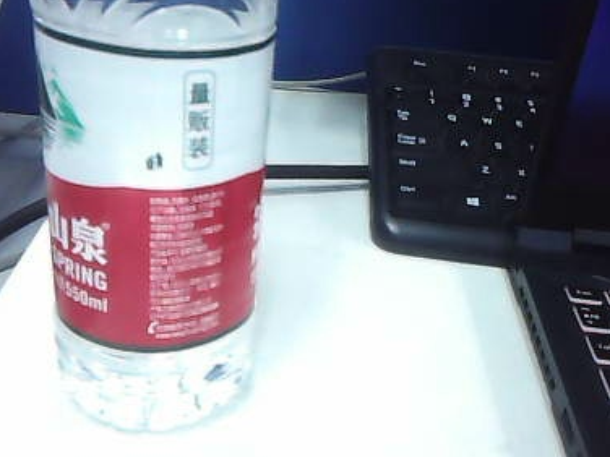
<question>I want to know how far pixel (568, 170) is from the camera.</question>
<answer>31.4 centimetres.</answer>
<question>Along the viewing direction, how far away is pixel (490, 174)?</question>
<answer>36.9 centimetres.</answer>
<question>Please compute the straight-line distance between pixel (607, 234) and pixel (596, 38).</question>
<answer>9.2 centimetres.</answer>
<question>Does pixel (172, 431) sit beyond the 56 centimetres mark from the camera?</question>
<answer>No.</answer>
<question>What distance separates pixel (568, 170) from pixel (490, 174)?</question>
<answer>5.9 centimetres.</answer>
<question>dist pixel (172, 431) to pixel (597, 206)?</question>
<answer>20.3 centimetres.</answer>
